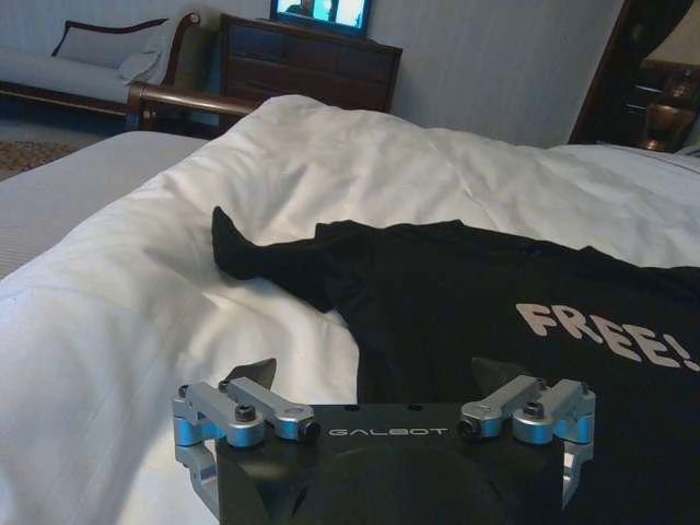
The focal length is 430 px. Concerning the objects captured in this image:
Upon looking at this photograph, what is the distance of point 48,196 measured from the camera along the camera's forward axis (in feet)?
2.838

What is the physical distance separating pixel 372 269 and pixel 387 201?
25.9 centimetres

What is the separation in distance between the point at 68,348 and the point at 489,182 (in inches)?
33.16

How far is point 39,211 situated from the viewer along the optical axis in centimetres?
80.1

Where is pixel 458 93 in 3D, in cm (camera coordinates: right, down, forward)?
(82.4, -135.3, 332.6)

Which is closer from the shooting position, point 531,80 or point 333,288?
point 333,288

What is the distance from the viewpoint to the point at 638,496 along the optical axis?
0.257m

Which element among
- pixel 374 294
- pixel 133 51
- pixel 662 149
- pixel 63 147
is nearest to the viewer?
pixel 374 294

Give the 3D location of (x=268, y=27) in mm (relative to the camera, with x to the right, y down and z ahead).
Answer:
(-523, -1503, 2680)

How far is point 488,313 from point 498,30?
3.407 m

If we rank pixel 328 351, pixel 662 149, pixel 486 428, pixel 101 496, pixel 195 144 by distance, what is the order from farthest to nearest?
pixel 662 149 > pixel 195 144 > pixel 328 351 > pixel 101 496 > pixel 486 428

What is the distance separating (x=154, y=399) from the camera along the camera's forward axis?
24.1cm

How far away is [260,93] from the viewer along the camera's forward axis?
2.848 metres

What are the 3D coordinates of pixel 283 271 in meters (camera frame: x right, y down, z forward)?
(-0.062, 0.003, 0.395)

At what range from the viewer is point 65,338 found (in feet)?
0.747

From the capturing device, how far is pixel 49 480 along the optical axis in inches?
7.18

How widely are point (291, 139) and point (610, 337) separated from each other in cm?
69.2

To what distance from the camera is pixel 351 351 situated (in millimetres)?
329

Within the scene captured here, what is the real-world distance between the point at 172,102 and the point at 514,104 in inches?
108.55

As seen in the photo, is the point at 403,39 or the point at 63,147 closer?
the point at 63,147

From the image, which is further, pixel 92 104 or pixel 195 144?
pixel 92 104

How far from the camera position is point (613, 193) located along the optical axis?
3.214 feet

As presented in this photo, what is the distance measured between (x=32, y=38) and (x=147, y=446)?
3.979 meters
